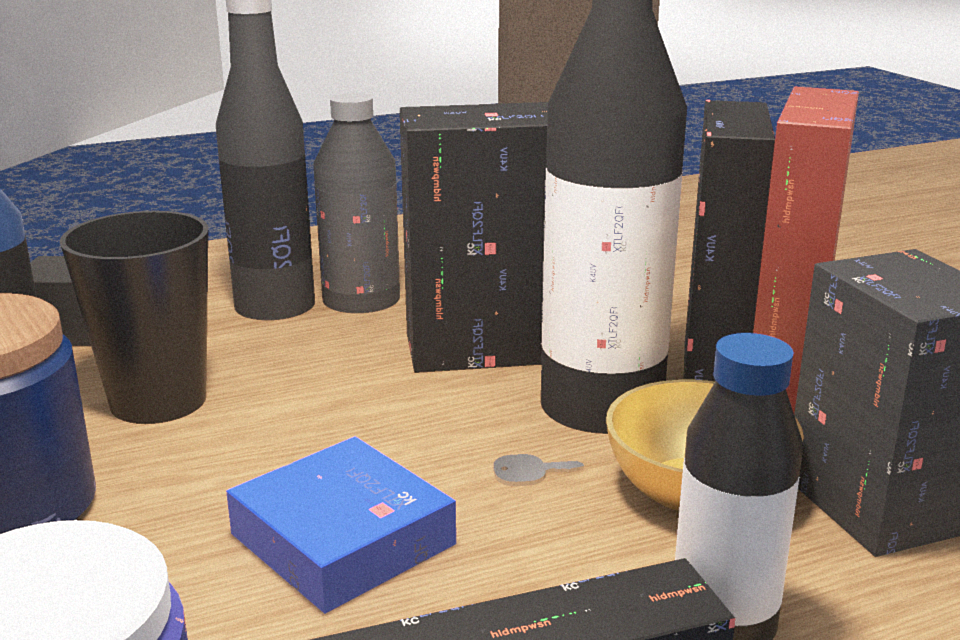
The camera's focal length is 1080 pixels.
The bottle at 743,482 lies at roughly 431 millimetres from the camera.
The distance between the lens and the box at 727,228 is 617 millimetres.
Looking at the surface at 604,107 and the surface at 501,214, the one further back is the surface at 501,214.
The distance from the camera to the surface at 289,132 is 739 millimetres.
